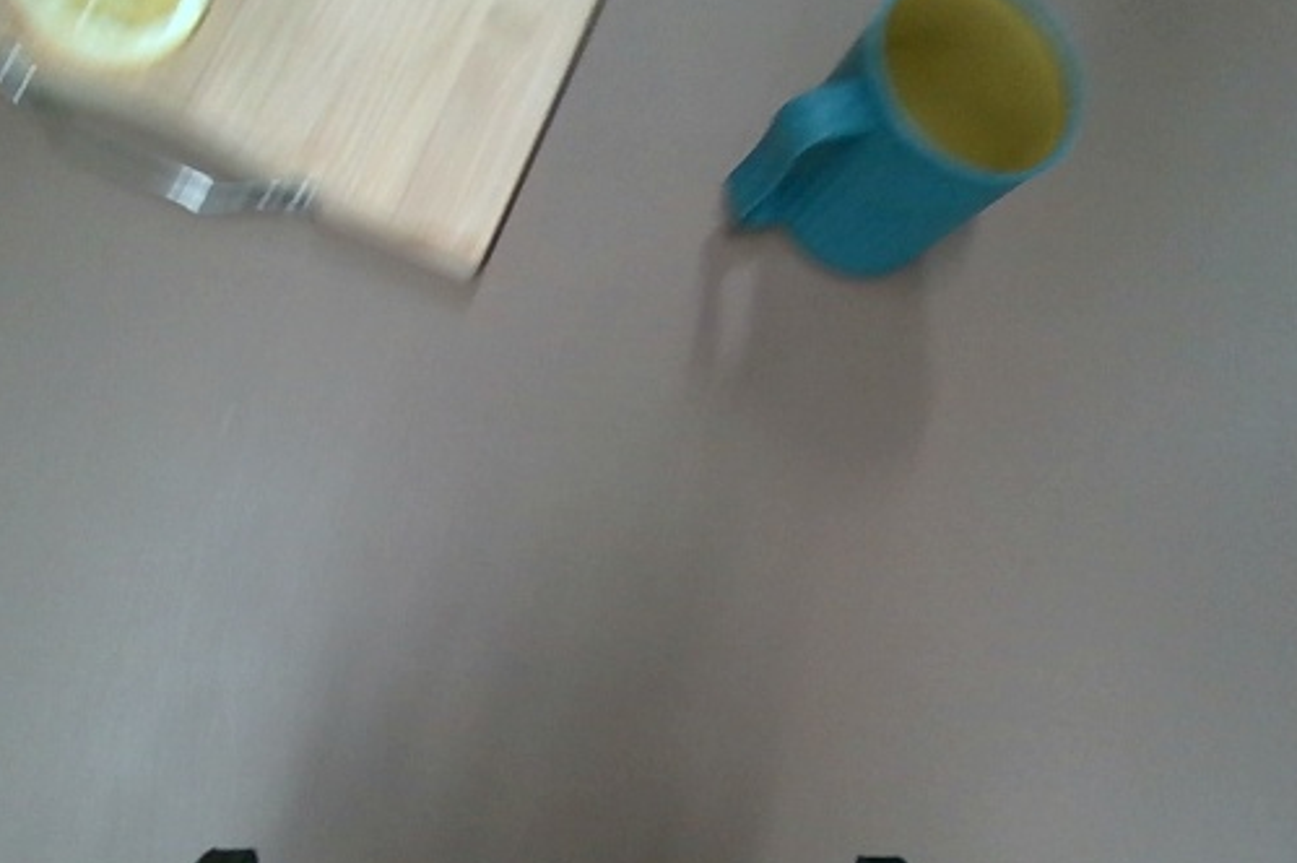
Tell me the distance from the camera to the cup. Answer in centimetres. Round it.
Estimated at 41 cm.
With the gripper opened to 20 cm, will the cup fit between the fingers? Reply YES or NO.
YES
